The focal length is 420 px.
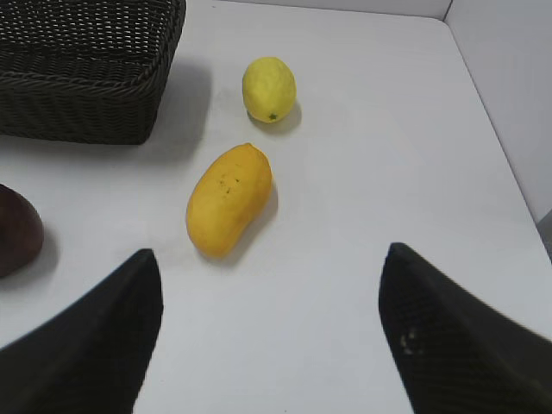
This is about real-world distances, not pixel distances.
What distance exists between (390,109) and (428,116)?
47mm

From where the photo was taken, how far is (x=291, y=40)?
609 millimetres

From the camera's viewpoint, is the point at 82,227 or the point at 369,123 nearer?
the point at 82,227

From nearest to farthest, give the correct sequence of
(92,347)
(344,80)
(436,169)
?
(92,347)
(436,169)
(344,80)

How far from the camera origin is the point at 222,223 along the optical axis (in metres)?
0.37

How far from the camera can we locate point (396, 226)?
42.6 centimetres

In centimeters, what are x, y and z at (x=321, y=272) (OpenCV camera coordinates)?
(4.0, 7.4, 38.9)

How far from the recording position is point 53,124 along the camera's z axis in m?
0.42

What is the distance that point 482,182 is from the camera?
0.47m

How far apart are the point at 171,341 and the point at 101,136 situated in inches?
8.88

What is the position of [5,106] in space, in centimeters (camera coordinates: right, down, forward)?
(-25.7, -8.0, 40.3)

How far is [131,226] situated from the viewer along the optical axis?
40.4cm

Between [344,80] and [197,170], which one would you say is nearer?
[197,170]

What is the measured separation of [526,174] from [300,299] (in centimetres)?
29.4

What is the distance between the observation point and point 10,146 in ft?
1.48

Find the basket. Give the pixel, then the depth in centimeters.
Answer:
(86,96), 38.4 centimeters

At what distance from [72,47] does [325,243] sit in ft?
1.29

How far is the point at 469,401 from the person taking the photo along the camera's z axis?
0.250 ft

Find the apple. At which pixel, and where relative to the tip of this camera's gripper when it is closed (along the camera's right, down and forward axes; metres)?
(18, 234), offset (-0.204, 0.009, 0.217)
